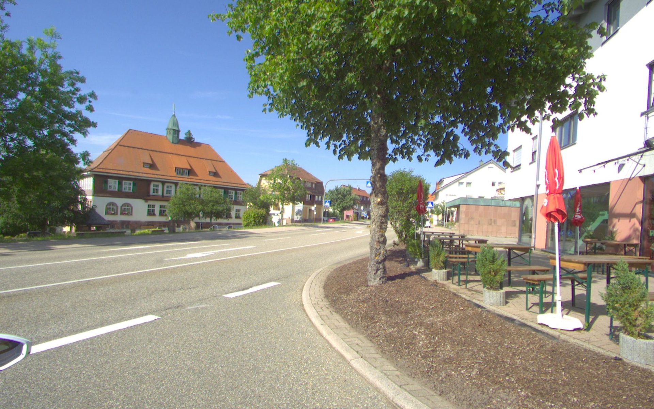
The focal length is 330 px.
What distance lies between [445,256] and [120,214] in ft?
198

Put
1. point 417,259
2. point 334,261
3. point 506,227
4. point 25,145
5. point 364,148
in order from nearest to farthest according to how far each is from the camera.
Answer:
point 364,148, point 417,259, point 334,261, point 25,145, point 506,227

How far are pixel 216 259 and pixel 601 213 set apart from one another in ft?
174

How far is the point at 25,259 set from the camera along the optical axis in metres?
9.70

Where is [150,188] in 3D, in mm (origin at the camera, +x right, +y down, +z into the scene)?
(-30731, -3643, 58131)

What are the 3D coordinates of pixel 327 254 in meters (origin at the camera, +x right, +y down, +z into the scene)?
(0.02, 1.67, 13.37)

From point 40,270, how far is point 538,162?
62.4 feet

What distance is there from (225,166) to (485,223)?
54.5 meters

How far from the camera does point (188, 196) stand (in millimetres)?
53395

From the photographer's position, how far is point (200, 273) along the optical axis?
8.45m

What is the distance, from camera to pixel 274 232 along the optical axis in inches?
1030

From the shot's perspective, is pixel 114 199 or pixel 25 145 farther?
pixel 114 199

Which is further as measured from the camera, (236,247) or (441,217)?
(441,217)

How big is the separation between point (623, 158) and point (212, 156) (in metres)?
69.4

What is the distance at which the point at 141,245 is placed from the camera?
1396cm

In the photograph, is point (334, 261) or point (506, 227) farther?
point (506, 227)

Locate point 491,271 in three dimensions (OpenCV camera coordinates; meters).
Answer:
(2.36, 0.85, 4.81)

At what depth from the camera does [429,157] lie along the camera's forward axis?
9534mm

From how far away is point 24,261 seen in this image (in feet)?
30.5

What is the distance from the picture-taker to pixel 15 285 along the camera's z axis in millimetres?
6643

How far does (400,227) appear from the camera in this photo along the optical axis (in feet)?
52.0

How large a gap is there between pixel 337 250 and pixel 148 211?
53.6m

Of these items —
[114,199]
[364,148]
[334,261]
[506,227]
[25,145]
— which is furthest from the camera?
[114,199]
